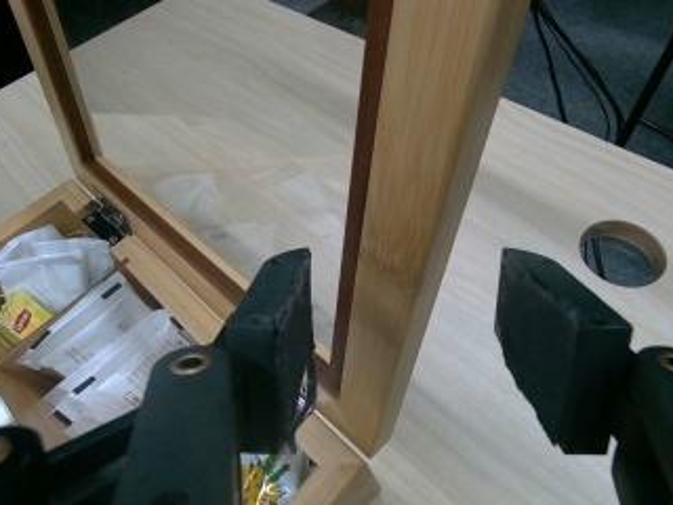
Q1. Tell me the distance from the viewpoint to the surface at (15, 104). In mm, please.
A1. 460

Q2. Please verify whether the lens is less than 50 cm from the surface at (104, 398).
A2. yes

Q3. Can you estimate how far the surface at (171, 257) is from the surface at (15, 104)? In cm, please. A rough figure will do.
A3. 37

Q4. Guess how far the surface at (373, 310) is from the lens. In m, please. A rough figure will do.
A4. 0.12

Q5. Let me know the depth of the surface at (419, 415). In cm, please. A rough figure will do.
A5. 24

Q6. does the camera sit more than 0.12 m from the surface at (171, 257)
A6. yes

